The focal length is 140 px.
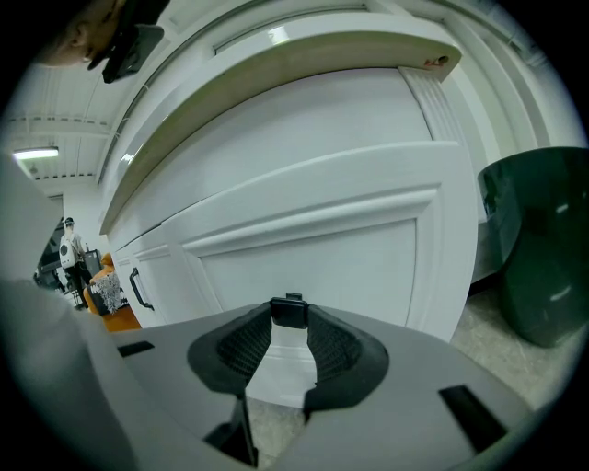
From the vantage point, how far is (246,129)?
0.106 meters

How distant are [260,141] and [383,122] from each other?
0.103 metres

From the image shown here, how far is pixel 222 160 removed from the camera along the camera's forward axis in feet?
0.385

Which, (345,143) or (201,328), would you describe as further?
(345,143)

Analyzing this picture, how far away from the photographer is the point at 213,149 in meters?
0.117

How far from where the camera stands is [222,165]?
4.65 inches

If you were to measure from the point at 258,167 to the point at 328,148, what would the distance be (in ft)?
0.198

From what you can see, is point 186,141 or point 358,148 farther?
point 186,141

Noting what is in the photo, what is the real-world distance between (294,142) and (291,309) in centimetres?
13.7

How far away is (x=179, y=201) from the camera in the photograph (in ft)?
0.465

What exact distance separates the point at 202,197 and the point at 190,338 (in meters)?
0.132

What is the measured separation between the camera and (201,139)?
0.386 feet

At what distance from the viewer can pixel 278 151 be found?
10.4cm

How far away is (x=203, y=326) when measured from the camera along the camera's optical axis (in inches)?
2.39

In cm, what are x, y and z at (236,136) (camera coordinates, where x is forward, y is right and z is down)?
(10.9, -5.2, -9.6)

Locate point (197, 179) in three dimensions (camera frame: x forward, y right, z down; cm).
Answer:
(12.9, -10.4, -6.4)

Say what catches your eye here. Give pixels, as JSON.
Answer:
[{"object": "dark green bin", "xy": [538, 249]}]
